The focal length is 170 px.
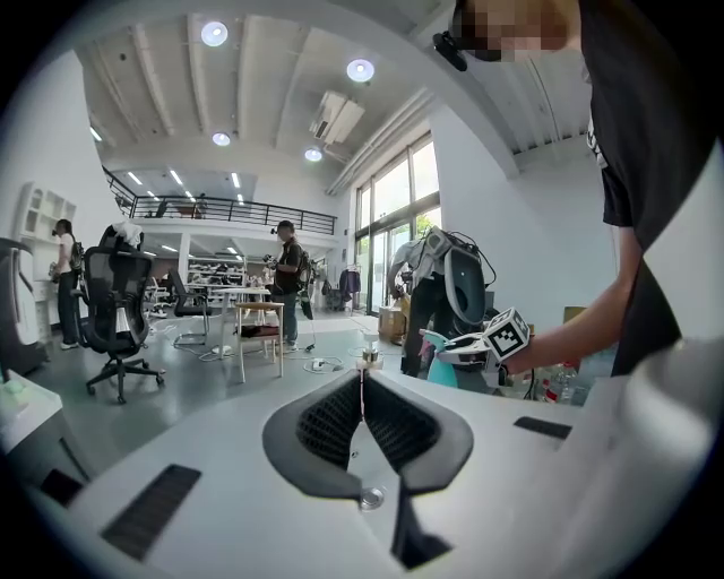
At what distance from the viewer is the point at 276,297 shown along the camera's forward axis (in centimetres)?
210.2

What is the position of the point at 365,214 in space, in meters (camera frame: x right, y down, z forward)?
(0.114, -2.581, 5.746)

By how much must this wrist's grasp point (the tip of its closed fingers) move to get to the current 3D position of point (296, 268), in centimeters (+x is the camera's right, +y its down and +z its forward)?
(-81.8, -28.9, 192.0)

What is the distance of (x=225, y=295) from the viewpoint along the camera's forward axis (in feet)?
5.264

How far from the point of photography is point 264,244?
608.1 centimetres

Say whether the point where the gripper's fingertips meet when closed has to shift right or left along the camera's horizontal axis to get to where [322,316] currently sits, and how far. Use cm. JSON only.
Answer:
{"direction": "left", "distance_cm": 114.9}

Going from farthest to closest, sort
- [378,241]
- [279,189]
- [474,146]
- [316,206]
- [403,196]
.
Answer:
[316,206]
[279,189]
[378,241]
[403,196]
[474,146]

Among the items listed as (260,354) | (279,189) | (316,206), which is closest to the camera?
(260,354)

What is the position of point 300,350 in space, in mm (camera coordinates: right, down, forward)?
(-848, 851, 2184)

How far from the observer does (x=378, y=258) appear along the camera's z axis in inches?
199.29

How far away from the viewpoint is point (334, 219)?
7.078 meters

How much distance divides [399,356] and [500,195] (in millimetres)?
2761

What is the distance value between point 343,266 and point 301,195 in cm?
348.7

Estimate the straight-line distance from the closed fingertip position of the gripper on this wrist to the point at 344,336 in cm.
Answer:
298.6

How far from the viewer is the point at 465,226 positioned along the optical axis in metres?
2.458

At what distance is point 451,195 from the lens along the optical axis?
2.625 meters

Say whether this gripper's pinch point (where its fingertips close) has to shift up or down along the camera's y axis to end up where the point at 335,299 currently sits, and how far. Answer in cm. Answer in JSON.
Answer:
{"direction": "down", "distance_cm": 35.6}

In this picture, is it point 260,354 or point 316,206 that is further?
point 316,206

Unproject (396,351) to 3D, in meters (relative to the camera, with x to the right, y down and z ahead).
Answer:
(0.492, 0.927, 2.389)

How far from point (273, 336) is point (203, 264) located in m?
6.475

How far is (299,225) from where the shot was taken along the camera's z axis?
20.854ft

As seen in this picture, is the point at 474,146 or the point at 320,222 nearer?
the point at 474,146

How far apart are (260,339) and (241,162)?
7.381 metres

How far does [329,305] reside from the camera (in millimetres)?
6104

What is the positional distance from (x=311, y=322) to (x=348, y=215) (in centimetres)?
423.1

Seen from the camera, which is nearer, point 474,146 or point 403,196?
point 474,146

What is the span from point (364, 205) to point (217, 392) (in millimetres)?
6257
